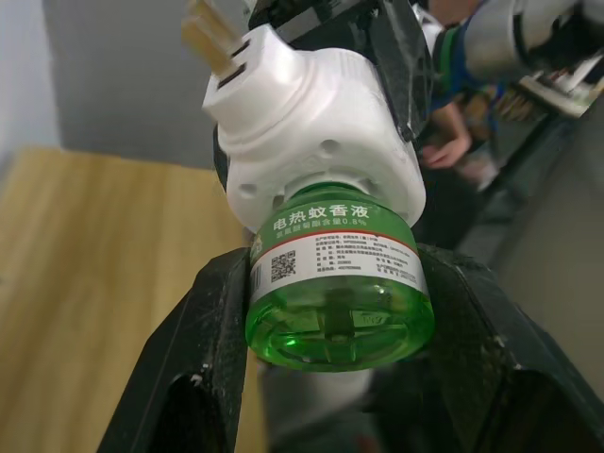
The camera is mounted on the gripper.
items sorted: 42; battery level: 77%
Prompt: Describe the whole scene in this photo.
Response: A small green bottle of liquid with a Chinese label, attached to a white plug-in unit, is held up close to the camera by dark gripper fingers. Below it is a light wooden surface, with a grey surface beyond it. On the right, the blurry background shows another robotic-looking arm, part of a person's hand and some clutter.

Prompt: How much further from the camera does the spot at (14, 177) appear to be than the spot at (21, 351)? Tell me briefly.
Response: Around 123 millimeters deeper.

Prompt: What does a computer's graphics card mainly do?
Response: It mainly produces the images that are shown on the screen.

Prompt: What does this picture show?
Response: It shows a white plug-in mosquito repellent heater with a green liquid bottle, held near black gripper fingers above a wooden surface.

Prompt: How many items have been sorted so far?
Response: 42 items have been sorted so far.

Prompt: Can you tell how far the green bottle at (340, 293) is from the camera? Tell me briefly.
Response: It's about 70 millimeters away.

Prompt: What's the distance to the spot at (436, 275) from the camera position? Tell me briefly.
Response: That's 79 millimeters.

